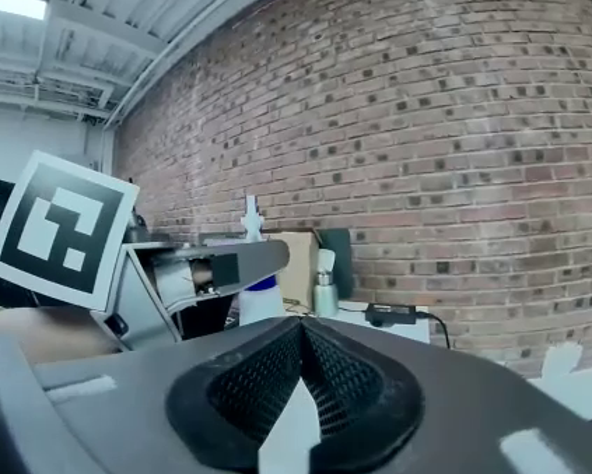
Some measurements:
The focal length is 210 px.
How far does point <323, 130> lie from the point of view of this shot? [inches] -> Approx. 30.4 in
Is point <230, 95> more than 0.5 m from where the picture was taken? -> Yes
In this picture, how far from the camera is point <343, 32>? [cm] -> Approx. 64.8 cm
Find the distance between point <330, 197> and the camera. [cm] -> Approx. 79.7 cm
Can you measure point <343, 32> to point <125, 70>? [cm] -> Approx. 234.9 cm
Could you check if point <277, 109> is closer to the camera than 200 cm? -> Yes
